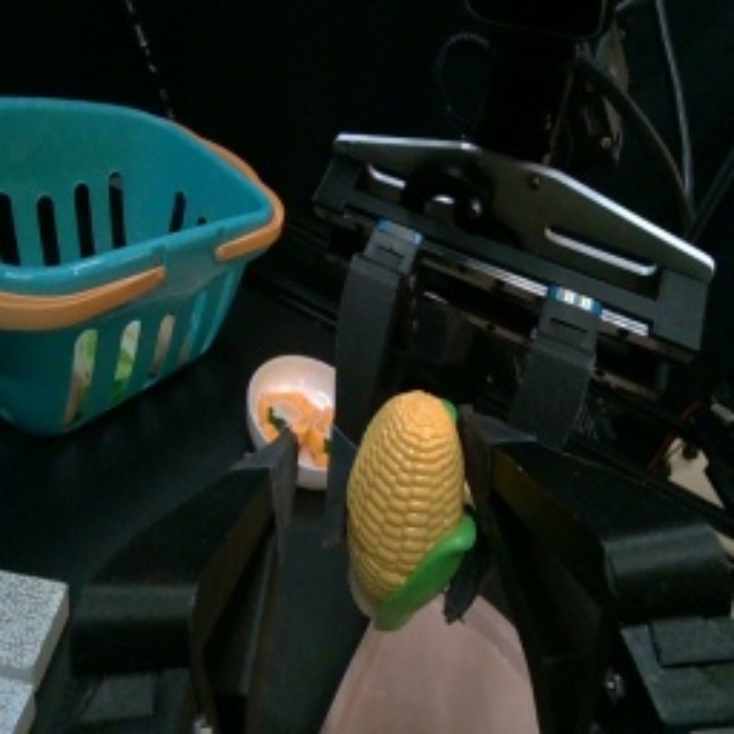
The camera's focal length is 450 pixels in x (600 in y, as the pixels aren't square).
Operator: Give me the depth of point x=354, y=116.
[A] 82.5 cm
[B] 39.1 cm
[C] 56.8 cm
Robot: C
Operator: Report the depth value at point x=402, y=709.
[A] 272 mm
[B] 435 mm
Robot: A
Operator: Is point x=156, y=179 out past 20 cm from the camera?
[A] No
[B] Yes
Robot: B
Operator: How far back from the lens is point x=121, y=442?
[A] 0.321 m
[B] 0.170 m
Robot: A
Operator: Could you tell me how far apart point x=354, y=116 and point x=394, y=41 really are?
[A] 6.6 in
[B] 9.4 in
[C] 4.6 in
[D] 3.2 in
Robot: D
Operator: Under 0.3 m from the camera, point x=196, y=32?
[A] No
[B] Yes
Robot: A
